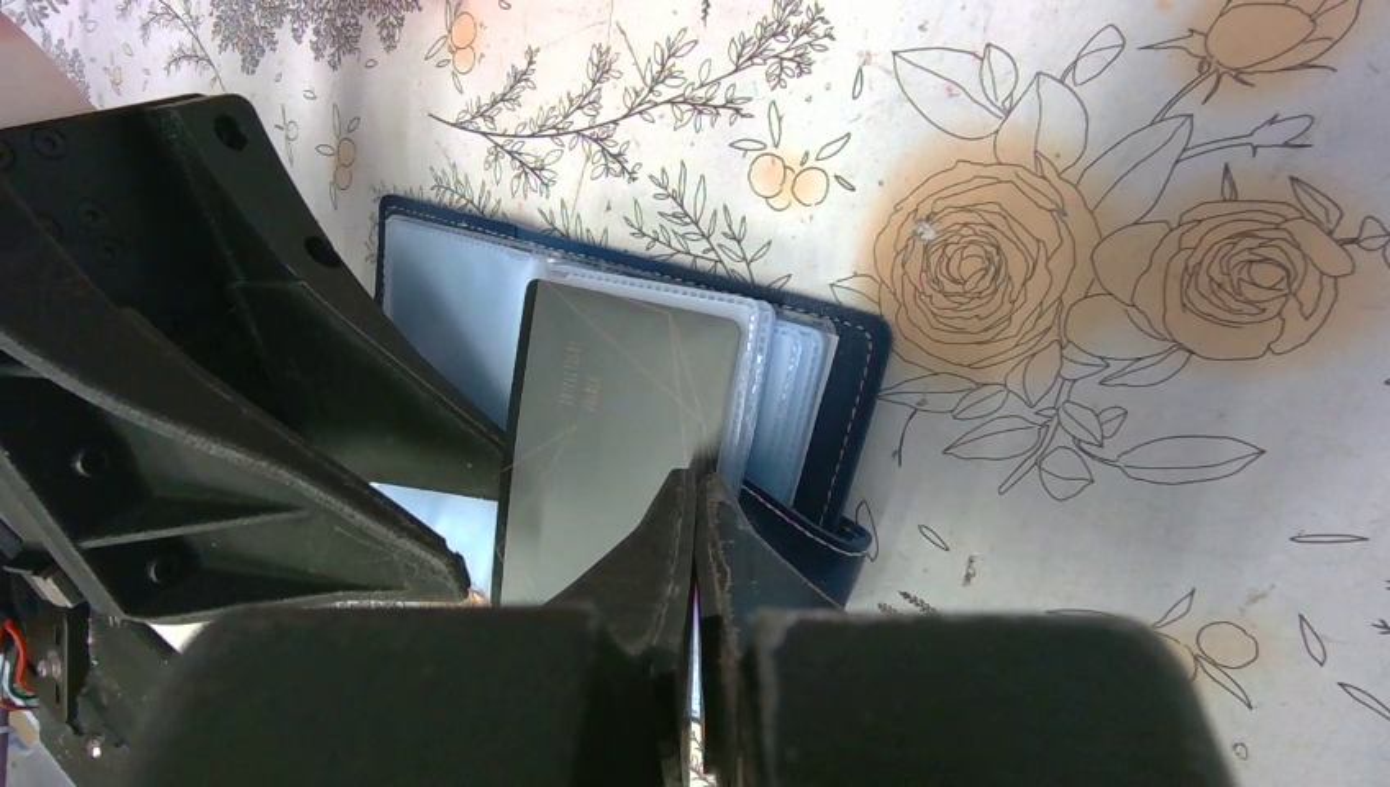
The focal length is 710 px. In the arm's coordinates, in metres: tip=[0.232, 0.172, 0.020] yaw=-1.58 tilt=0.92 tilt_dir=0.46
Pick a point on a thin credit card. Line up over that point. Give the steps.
Thin credit card: pixel (625, 361)
Spot straight below the gripper: (736, 475)
Error right in the image ≈ -0.018 m
Error up in the image ≈ 0.027 m
Image right, in the arm's axes = (cos(yaw), sin(yaw)) = (cos(-1.58), sin(-1.58)) = (-0.009, -1.000)
Image up, in the arm's axes = (-sin(yaw), cos(yaw)) = (1.000, -0.009)
Move = error right · image right + error up · image up = -0.018 · (-0.009, -1.000) + 0.027 · (1.000, -0.009) = (0.027, 0.018) m
Goal = tip + move = (0.232, 0.172) + (0.027, 0.018) = (0.259, 0.190) m
Length of the move = √(0.027² + 0.018²) = 0.032 m
Lined up before the move (within 0.02 m)? 0.032 ≥ 0.02, so no
